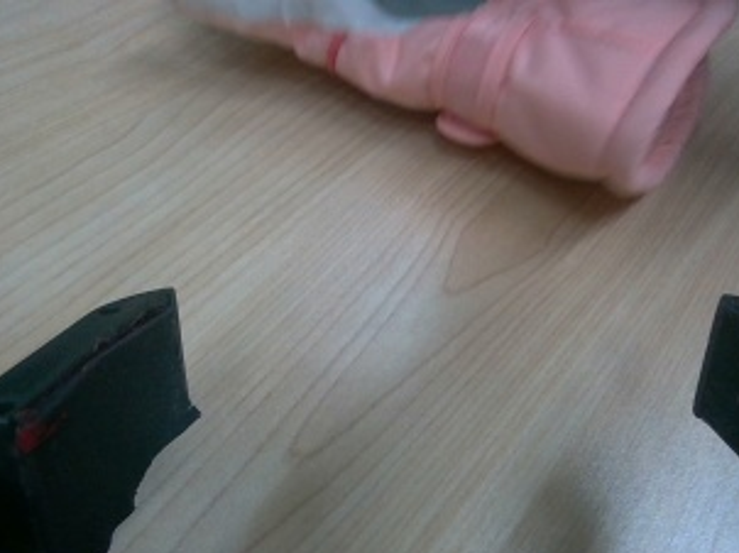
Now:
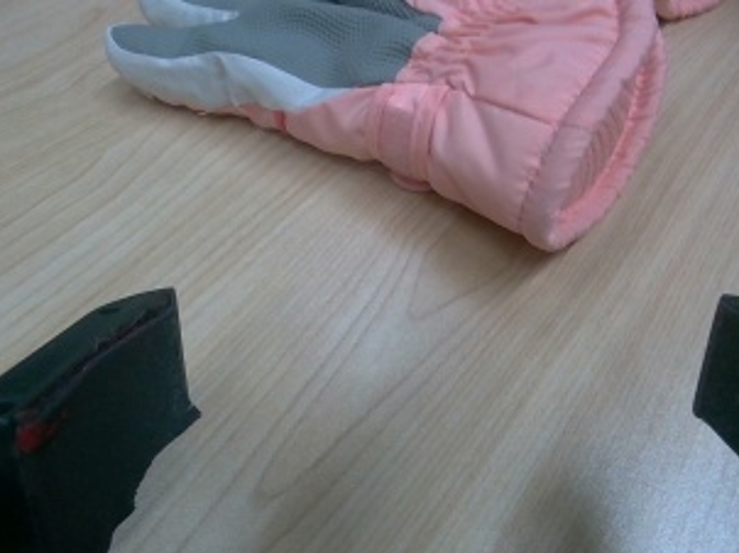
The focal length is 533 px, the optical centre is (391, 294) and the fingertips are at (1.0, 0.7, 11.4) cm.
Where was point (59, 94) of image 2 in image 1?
[103, 57]
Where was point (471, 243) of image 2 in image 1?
[520, 210]
